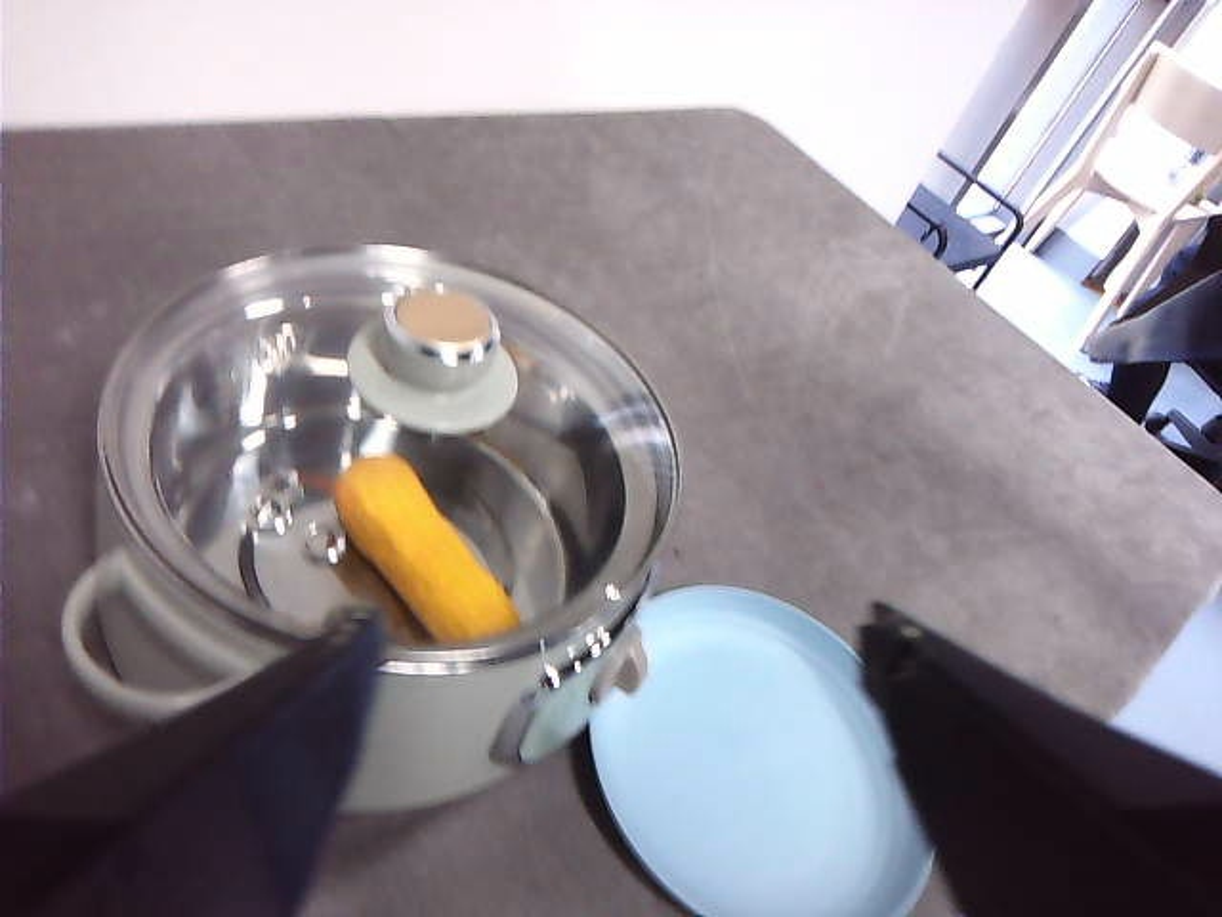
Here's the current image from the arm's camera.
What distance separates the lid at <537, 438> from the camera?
About 47.4 cm
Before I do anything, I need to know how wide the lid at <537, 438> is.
About 23.5 cm
